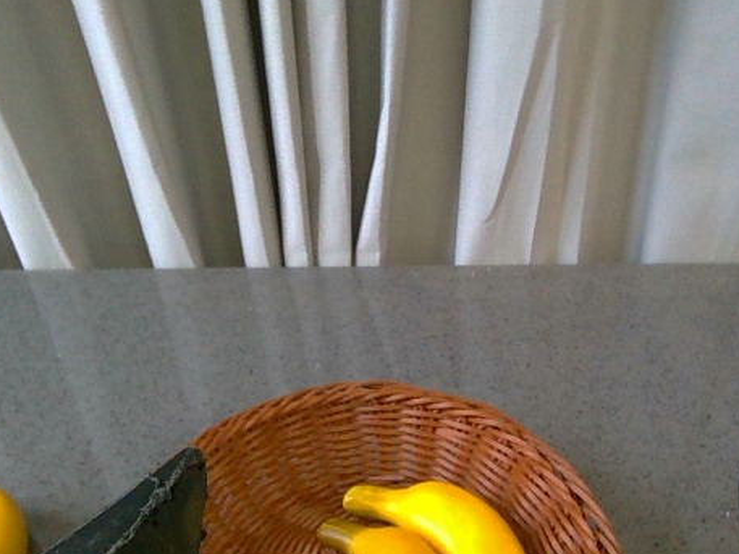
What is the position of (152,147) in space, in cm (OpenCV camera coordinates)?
(-19.5, -11.6, 60.8)

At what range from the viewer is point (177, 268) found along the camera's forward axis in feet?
2.197

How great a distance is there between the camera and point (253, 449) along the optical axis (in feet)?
1.180

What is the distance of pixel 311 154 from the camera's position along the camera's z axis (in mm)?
597

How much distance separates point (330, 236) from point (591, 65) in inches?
10.97

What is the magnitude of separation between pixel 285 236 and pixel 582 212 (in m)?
0.287

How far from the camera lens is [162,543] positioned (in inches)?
3.24

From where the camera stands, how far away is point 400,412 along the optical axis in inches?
14.50

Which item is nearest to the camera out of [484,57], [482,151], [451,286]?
[484,57]

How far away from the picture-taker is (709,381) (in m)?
0.460

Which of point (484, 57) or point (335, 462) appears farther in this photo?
point (484, 57)

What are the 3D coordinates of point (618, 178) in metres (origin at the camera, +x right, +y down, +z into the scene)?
(0.234, -0.093, 0.595)

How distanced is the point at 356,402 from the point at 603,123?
1.153 ft

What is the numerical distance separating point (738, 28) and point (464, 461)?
40.4cm

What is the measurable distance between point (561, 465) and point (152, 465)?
0.878 feet

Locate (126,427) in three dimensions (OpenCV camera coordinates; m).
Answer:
(-0.171, 0.107, 0.462)

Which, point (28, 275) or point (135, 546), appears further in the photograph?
point (28, 275)

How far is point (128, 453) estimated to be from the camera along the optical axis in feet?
1.440

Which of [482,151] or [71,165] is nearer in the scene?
[482,151]

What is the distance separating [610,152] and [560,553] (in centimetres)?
40.1

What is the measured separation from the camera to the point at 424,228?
645 mm

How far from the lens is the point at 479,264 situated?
634mm

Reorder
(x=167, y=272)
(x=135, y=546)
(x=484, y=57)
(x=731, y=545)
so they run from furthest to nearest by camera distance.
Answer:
1. (x=167, y=272)
2. (x=484, y=57)
3. (x=731, y=545)
4. (x=135, y=546)
